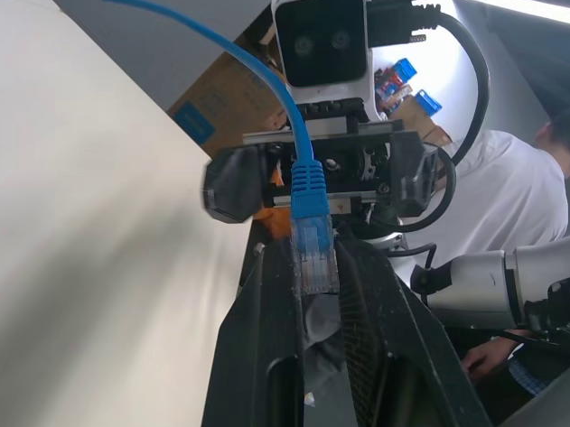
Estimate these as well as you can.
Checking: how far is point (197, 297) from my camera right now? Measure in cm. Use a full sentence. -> The distance between the lens and point (197, 297) is 33.1 centimetres.
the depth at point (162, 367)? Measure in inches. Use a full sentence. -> Relative to the camera, point (162, 367) sits at a depth of 9.8 inches.
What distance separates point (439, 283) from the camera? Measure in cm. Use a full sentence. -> The distance between the lens and point (439, 283) is 29.2 centimetres.
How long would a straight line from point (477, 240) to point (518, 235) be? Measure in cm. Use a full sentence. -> The actual distance between point (477, 240) and point (518, 235) is close to 11.2 centimetres.
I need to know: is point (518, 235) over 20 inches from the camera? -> Yes.
